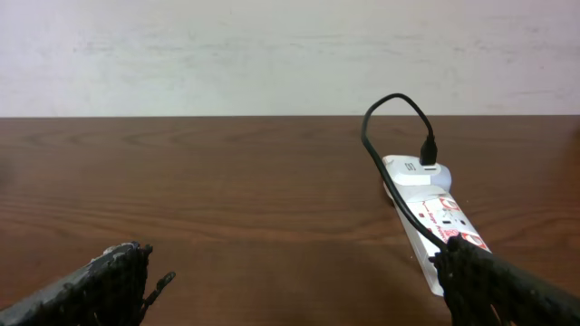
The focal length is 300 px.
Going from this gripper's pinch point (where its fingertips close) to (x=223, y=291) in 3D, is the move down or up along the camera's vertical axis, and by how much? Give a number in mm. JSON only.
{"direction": "down", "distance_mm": 88}

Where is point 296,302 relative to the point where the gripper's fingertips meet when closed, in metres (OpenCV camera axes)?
(0.009, 0.093, 0.170)

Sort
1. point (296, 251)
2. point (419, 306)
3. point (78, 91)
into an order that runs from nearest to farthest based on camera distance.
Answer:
point (419, 306)
point (296, 251)
point (78, 91)

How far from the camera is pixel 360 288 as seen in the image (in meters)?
0.28

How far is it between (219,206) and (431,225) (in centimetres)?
25.0

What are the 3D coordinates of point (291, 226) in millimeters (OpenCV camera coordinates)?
(5, 77, 347)

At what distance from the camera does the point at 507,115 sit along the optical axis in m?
0.61

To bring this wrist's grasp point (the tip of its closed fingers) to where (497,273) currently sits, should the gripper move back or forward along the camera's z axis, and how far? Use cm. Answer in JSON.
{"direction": "back", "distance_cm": 2.7}

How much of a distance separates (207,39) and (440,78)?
0.46 metres

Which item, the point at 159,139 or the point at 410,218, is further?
the point at 159,139

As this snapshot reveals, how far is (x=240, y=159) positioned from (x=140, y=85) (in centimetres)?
30.0

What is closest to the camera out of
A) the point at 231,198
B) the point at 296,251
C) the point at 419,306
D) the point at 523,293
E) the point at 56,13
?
the point at 523,293

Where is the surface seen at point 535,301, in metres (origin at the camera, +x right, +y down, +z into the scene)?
(0.049, 0.028, 0.058)

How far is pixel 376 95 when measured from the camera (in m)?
0.60

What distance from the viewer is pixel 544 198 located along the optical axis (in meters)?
0.38

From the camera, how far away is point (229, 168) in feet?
1.50

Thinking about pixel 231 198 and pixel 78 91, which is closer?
pixel 231 198

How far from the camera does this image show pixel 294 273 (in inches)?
11.48

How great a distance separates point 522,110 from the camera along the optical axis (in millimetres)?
603

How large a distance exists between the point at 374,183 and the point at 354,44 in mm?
283

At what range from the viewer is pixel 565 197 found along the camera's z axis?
38.3 cm

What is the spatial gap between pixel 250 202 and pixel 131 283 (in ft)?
1.01

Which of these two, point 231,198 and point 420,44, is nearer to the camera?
point 231,198

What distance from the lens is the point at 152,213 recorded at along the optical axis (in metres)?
0.37

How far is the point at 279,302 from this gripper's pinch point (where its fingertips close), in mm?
195

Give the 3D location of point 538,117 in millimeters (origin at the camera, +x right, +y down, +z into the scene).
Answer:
(515, -91, 596)

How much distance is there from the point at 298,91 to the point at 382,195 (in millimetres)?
297
